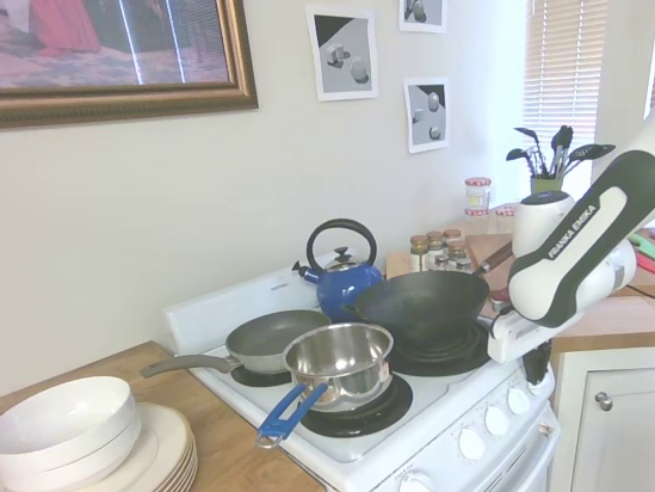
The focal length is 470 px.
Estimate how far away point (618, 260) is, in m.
0.595
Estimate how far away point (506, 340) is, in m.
0.722
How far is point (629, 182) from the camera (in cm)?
45.3
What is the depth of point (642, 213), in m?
0.458
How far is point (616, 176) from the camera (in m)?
0.462
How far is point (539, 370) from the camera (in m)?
0.818
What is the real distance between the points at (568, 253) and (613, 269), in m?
0.106
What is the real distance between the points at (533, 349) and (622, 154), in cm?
39.6
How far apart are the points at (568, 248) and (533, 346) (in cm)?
28.4
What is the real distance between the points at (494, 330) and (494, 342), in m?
0.025
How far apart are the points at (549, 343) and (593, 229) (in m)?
0.349
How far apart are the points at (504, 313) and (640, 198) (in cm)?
29.8
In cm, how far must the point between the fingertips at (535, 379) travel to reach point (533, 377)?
1.8
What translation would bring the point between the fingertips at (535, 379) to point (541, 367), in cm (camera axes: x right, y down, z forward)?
0.3, -2.5, -2.3
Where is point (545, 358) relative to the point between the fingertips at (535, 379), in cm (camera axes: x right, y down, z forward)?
0.9, -4.1, -2.8
